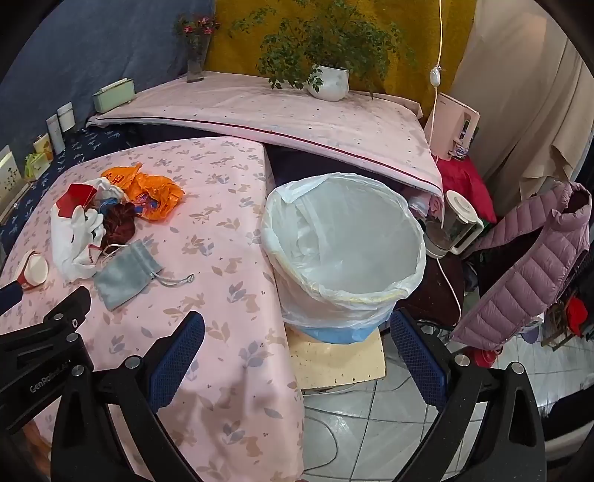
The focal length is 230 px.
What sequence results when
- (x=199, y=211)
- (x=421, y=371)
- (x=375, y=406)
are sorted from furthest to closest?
1. (x=375, y=406)
2. (x=199, y=211)
3. (x=421, y=371)

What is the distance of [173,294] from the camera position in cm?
24.3

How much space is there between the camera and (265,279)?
0.892ft

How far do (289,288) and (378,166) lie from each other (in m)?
0.335

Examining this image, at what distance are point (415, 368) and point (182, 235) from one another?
0.316 m

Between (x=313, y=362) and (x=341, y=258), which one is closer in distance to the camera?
(x=313, y=362)

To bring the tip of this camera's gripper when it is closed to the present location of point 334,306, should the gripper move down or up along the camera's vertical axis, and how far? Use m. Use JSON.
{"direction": "down", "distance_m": 0.027}

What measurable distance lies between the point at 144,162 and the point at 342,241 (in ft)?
1.610

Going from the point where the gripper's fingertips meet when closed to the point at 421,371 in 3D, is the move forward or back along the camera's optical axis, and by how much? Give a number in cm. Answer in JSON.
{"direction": "back", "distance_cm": 5.8}

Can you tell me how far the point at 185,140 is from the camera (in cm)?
48.4

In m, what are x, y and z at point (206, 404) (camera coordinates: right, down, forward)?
(-0.090, 0.152, 0.174)

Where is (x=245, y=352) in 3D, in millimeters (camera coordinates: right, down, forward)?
(-54, 105, 215)

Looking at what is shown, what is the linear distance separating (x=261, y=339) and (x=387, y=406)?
36.42 inches

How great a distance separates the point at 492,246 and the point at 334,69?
2.743 ft

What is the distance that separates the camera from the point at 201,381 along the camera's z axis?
0.617 ft

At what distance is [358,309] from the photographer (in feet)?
0.823

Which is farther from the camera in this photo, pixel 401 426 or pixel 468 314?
pixel 401 426

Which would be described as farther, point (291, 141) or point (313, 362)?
point (291, 141)

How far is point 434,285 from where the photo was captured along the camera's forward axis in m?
0.641

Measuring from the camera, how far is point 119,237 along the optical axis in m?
0.261

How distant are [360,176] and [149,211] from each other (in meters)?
0.370

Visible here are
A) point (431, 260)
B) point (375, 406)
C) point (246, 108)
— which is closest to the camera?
point (246, 108)

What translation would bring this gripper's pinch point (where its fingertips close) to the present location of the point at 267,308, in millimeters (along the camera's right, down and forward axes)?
(-35, 29, 120)

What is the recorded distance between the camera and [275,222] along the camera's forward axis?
329 millimetres

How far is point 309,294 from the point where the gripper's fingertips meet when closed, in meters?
0.126

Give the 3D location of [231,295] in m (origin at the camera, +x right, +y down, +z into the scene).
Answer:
(-0.076, 0.053, 0.253)

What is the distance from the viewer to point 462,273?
0.690 metres
